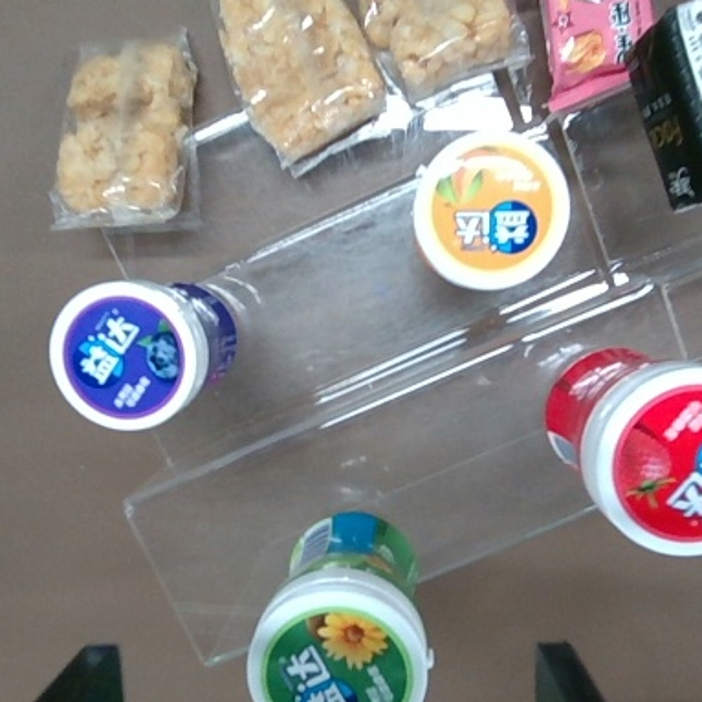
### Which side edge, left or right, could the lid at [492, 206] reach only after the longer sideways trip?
left

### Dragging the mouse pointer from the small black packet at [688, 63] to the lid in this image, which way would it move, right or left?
left

